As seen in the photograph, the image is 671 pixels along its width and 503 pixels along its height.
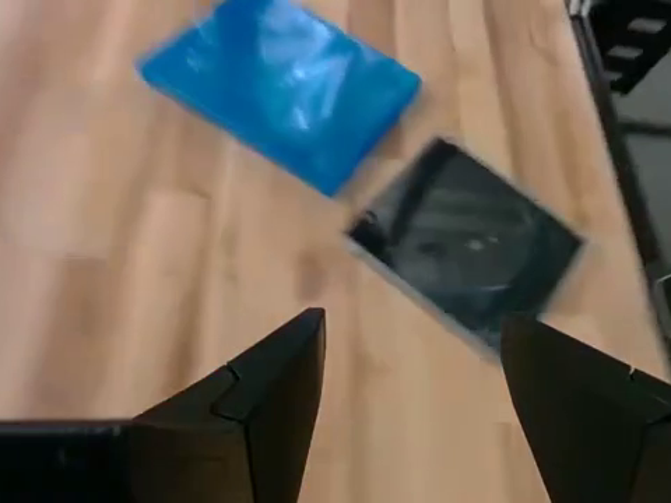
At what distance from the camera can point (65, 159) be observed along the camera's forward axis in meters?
0.321

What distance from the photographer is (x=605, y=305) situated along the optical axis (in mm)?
316

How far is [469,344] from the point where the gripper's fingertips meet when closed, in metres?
0.202

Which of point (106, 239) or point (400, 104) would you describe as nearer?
point (106, 239)

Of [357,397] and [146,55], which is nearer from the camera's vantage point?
[357,397]

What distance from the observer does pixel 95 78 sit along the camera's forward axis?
1.156ft

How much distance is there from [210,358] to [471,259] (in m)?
0.186

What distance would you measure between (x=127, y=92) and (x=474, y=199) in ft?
0.890

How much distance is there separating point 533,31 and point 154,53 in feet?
1.153

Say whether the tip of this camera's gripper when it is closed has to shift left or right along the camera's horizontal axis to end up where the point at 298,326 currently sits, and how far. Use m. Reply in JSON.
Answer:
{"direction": "left", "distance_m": 0.029}

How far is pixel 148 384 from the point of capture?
266 mm

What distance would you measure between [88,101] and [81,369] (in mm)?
194

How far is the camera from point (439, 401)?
0.906 ft

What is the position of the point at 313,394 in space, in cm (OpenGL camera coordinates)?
(-0.4, -2.9, -9.2)

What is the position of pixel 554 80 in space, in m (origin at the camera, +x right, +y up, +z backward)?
(0.208, 0.163, -0.411)

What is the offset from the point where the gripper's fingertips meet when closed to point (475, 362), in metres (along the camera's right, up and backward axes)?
(0.071, -0.053, -0.181)

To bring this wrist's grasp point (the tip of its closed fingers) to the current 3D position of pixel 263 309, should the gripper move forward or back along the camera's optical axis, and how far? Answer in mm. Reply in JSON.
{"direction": "forward", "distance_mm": 183}

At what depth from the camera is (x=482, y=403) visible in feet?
0.912

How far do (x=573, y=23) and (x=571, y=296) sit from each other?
12.38 inches

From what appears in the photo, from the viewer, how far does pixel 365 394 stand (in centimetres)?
27.5

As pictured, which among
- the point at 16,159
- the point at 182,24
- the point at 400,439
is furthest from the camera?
the point at 182,24

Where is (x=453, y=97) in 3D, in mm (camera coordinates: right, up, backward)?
(103, 134, -386)

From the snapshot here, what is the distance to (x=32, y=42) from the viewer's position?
0.360m

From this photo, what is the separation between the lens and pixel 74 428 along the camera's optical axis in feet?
0.120

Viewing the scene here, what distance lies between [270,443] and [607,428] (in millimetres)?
51

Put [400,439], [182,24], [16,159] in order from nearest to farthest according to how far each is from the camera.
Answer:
[400,439] → [16,159] → [182,24]

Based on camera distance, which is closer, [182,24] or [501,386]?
[501,386]
